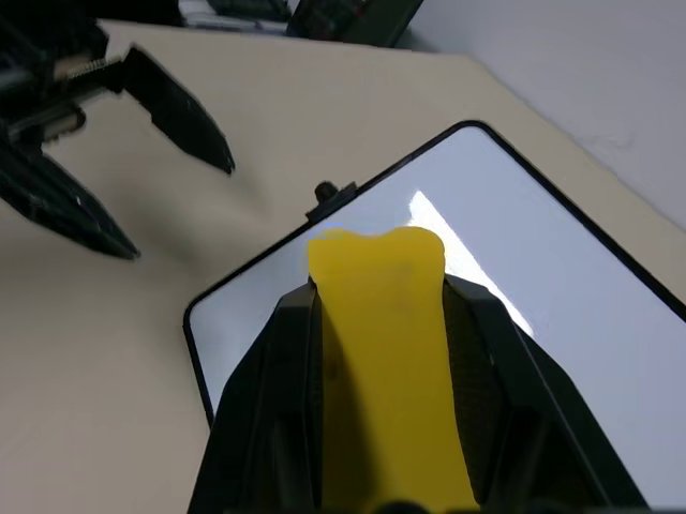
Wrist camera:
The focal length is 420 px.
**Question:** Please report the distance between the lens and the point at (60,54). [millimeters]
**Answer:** 155 mm.

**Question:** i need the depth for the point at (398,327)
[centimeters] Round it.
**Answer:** 9 cm.

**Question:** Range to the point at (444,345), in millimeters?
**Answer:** 92 mm.

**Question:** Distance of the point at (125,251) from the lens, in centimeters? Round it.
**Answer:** 16 cm.

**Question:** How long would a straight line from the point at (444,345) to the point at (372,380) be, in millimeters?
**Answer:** 17 mm.

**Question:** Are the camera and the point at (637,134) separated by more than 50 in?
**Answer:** No.

